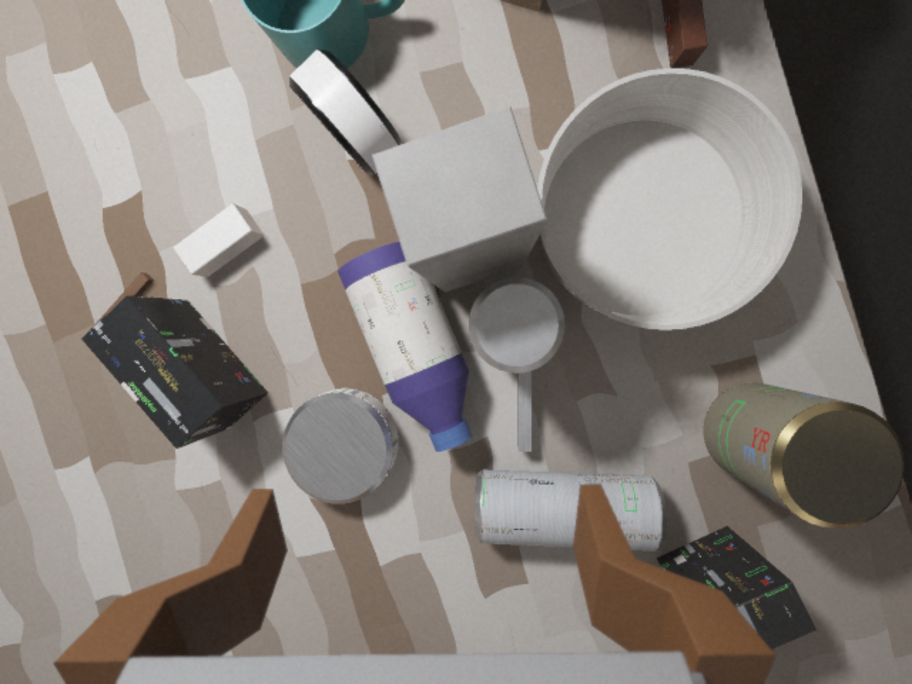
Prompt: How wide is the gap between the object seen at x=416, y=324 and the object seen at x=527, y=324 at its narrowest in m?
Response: 0.015

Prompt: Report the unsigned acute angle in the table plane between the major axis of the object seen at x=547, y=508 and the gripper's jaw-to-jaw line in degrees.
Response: 2

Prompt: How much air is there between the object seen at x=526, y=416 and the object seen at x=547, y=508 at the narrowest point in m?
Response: 0.015

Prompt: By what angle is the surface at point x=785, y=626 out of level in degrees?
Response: 0

